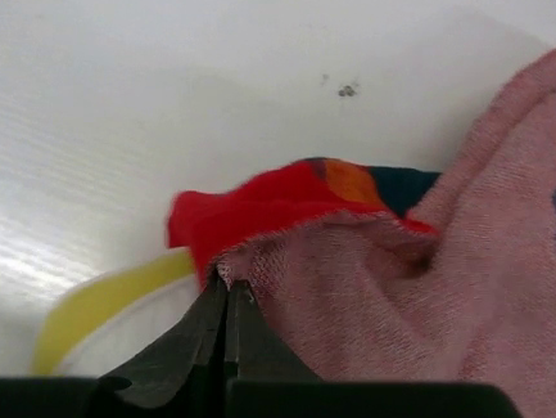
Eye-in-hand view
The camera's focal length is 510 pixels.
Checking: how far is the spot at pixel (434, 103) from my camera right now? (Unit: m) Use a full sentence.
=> Along the camera's viewing axis, the spot at pixel (434, 103) is 0.323 m out.
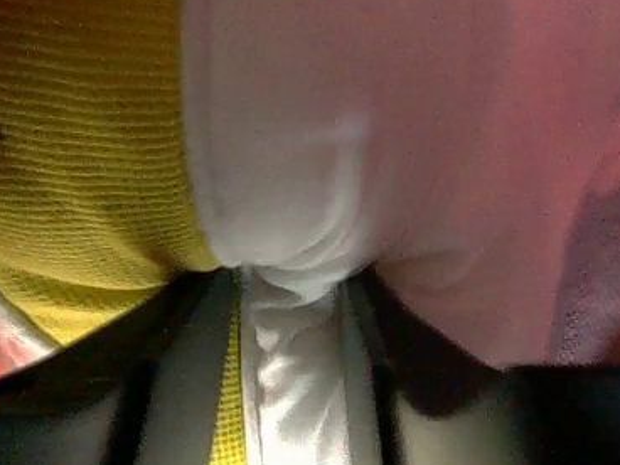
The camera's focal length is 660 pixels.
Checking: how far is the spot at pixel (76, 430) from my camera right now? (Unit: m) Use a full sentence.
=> Along the camera's viewing axis, the spot at pixel (76, 430) is 0.061 m out.
